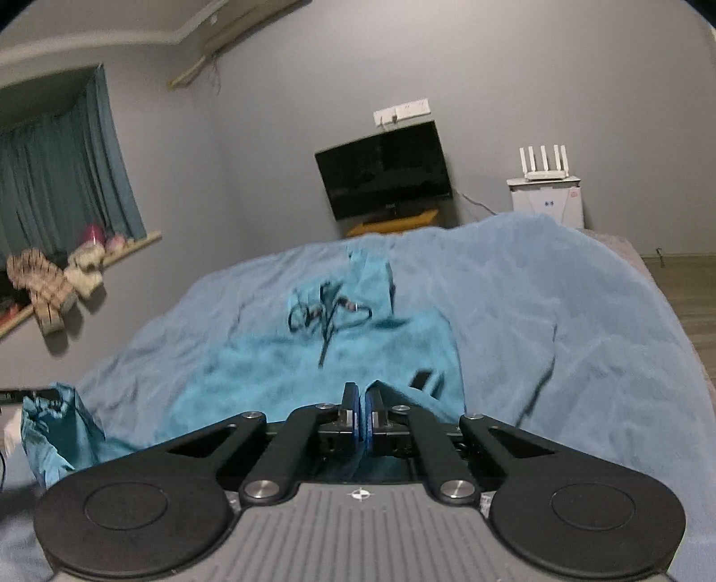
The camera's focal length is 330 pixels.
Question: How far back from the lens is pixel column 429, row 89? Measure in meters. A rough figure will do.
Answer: 1.62 m.

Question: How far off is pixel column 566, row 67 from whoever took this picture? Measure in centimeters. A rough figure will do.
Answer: 120 cm.

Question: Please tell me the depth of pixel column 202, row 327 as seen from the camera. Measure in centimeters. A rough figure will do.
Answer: 104 cm.

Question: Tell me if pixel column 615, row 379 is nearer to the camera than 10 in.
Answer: No.

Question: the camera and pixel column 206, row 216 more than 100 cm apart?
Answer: Yes.

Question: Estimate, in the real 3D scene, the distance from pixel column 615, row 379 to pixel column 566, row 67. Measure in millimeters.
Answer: 1846 mm.

